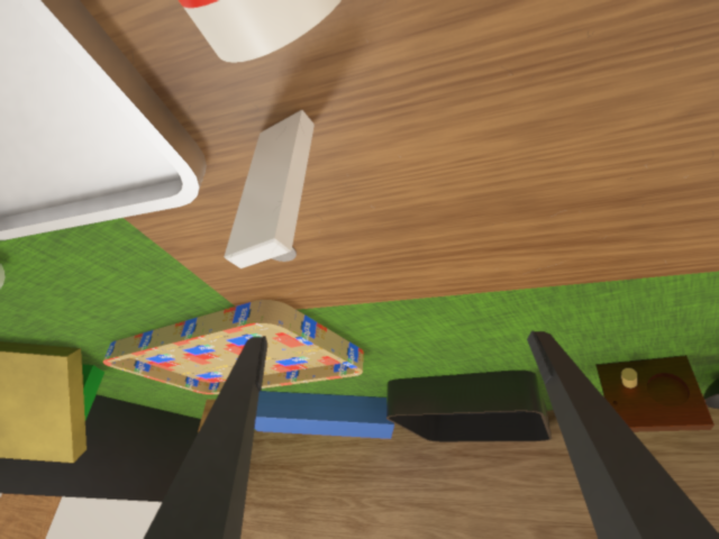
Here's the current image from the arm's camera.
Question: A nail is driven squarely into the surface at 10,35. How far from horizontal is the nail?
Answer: 90°

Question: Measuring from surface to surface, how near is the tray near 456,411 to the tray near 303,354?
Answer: 96 mm

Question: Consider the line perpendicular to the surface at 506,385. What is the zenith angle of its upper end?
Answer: 90°

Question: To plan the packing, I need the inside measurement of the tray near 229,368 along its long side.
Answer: 260 mm

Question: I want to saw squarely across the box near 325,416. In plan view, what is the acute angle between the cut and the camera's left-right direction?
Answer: 86°

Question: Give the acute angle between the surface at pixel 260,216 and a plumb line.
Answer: 0°

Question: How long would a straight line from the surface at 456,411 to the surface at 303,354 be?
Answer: 195 mm

